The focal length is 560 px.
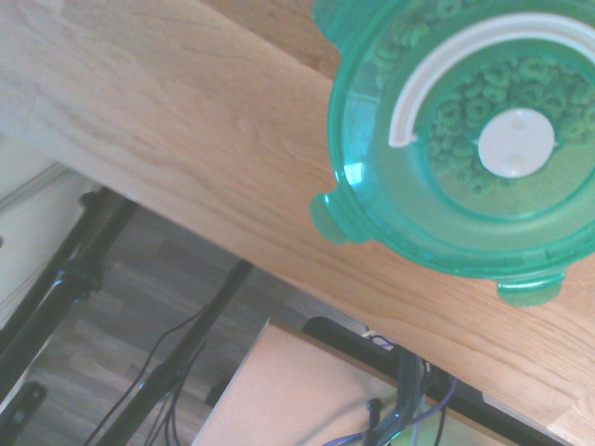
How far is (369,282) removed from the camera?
421 millimetres

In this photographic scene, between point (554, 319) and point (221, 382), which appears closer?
point (554, 319)

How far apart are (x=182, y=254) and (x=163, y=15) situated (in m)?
1.302

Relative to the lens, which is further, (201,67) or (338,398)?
(338,398)

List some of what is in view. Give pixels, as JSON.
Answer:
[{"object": "round green lid", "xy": [469, 140]}]

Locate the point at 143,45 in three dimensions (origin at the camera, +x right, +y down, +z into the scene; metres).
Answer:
(-0.100, -0.111, 0.364)

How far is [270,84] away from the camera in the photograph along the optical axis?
363 millimetres

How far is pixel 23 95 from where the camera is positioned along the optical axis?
392 millimetres

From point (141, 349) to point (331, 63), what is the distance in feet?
5.345

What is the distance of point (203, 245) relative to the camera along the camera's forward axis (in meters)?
1.587

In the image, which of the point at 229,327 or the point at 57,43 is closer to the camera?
the point at 57,43

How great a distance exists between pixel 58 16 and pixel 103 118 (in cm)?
6.9

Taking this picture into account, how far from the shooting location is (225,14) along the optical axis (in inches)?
13.69

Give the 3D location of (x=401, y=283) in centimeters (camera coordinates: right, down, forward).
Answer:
(7.6, 4.9, 41.8)

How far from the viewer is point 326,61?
352 mm

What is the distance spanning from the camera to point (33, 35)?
0.372 m

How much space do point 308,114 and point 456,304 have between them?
179 millimetres

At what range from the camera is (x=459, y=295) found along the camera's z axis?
415 millimetres
